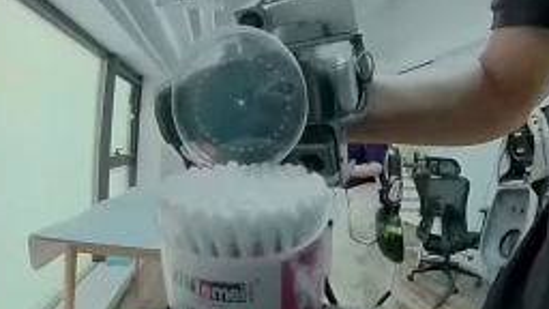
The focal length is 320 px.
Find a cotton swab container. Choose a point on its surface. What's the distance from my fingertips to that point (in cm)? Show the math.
Where the fingertips would meet: at (268, 301), depth ≈ 11.0 cm
Cotton swab container: at (243, 230), depth ≈ 8.2 cm
Ahead = object depth - fingertip depth = 8.2 - 11.0 = -2.8 cm
Right of the fingertips ≈ -0.9 cm
Down from the fingertips ≈ -3.3 cm
Distance = sqrt(ahead^2 + right^2 + down^2) = sqrt((-2.8)^2 + (-0.9)^2 + (-3.3)^2) = 4.4 cm
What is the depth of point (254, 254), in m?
0.084
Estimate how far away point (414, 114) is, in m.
0.285
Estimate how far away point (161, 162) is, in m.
3.472
